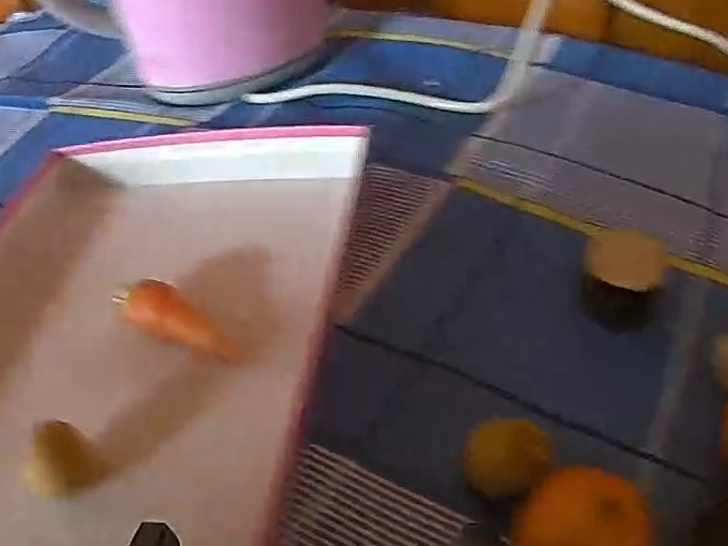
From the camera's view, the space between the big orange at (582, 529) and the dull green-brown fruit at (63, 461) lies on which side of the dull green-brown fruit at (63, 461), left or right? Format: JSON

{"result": "right"}

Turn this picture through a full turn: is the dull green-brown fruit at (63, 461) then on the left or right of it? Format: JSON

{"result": "left"}

